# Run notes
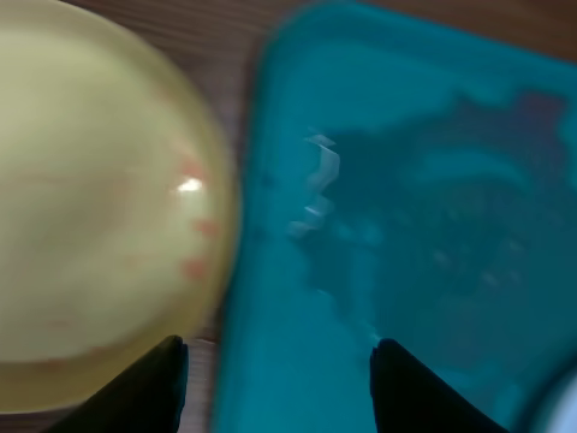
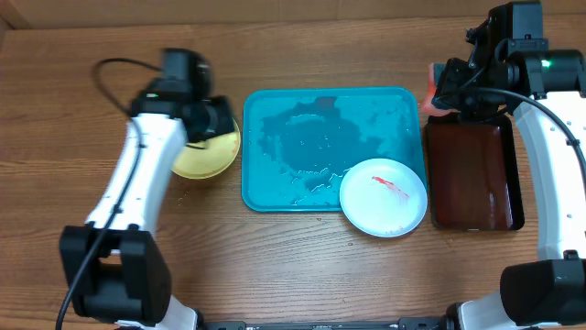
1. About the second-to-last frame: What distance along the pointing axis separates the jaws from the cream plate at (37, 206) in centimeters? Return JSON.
{"result_cm": 10.3}
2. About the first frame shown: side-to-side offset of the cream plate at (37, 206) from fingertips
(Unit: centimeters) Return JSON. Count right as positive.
{"right_cm": -11.9}
